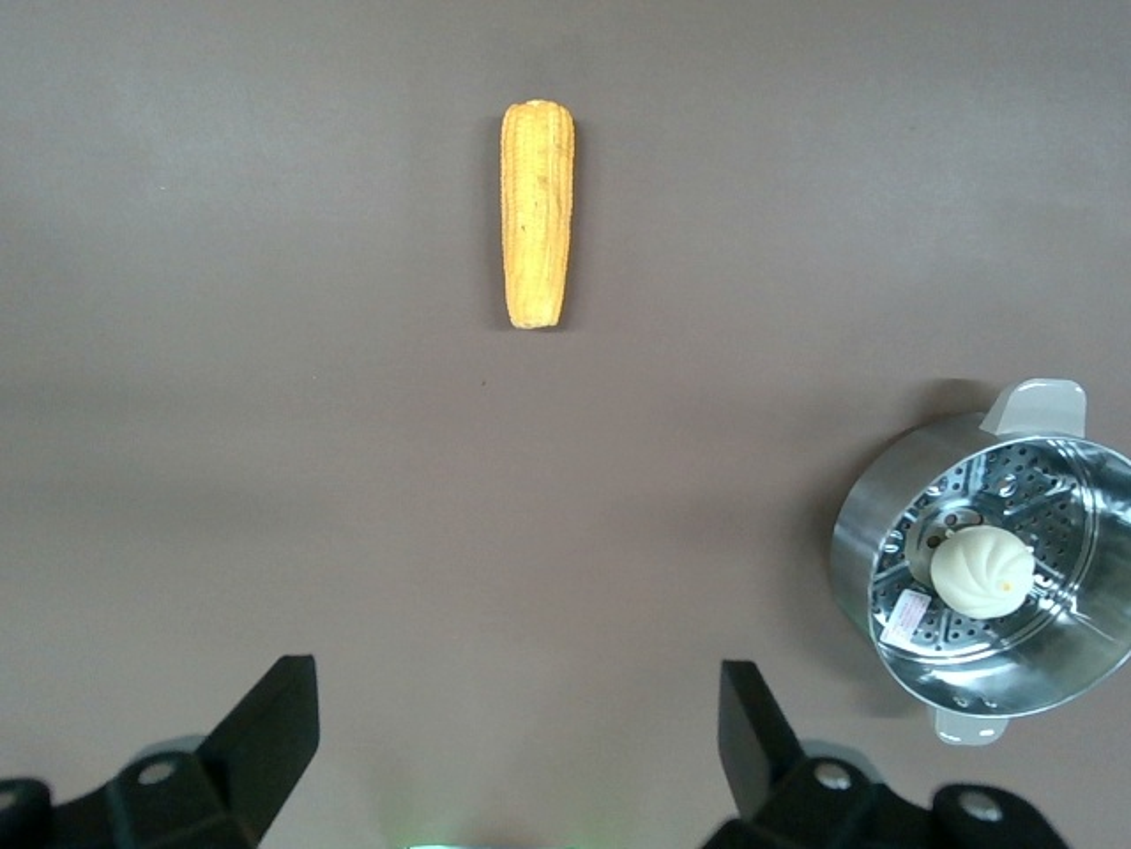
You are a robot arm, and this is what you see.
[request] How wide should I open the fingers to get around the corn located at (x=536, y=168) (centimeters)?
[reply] The corn located at (x=536, y=168): about 4.7 centimeters.
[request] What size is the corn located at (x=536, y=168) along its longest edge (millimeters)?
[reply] 153 millimeters, roughly.
